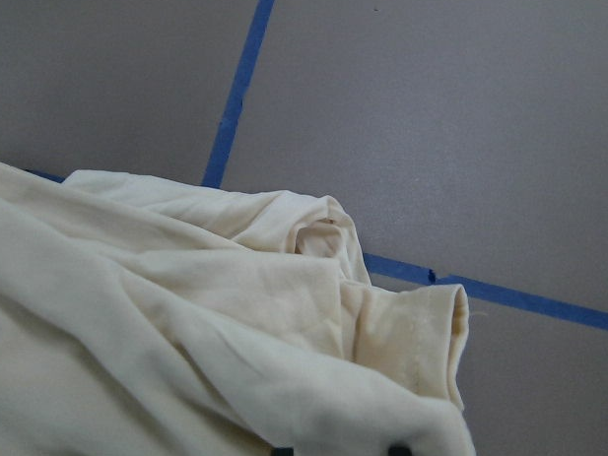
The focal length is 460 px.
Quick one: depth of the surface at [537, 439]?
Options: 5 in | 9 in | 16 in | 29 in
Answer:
9 in
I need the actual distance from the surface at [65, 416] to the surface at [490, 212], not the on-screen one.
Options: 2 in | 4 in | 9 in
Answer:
9 in
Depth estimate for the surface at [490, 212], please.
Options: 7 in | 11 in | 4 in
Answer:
11 in
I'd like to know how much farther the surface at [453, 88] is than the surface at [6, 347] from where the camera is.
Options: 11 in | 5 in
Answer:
5 in
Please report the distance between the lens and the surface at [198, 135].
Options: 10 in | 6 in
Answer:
10 in
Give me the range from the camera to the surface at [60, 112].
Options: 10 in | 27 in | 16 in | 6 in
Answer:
10 in
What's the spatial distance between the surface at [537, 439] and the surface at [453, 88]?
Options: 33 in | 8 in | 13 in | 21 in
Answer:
8 in
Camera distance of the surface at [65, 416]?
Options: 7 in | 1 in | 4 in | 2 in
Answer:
7 in
